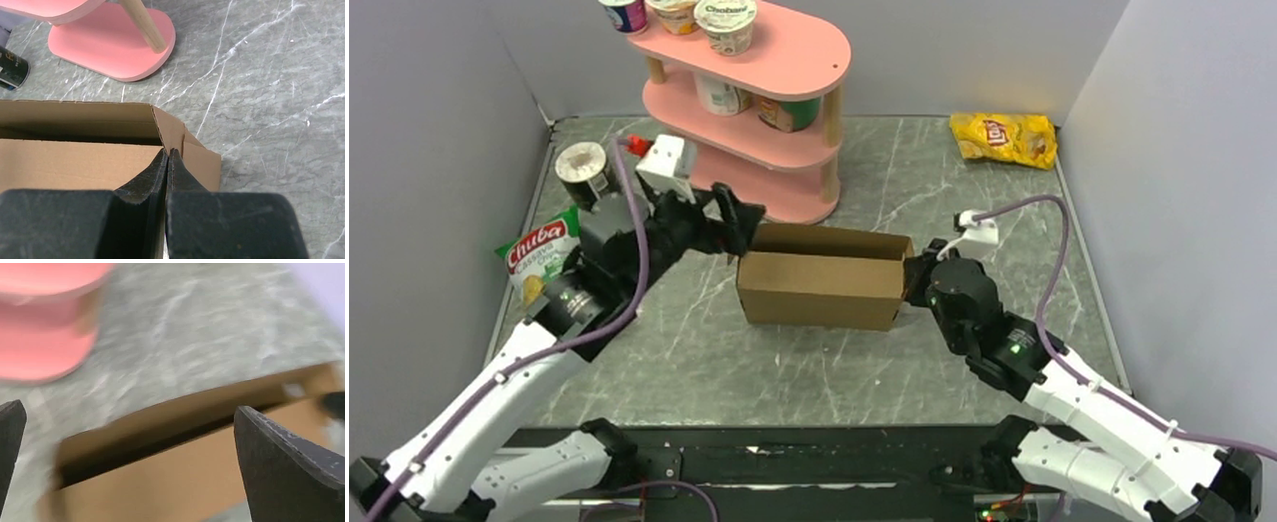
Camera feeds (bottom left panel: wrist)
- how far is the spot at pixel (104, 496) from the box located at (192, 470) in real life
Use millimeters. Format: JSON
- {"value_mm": 75}
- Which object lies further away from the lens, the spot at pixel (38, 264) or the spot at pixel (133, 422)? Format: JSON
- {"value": "spot at pixel (38, 264)"}
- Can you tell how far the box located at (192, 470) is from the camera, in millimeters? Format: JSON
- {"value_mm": 311}
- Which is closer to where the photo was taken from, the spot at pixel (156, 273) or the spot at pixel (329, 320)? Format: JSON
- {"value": "spot at pixel (156, 273)"}
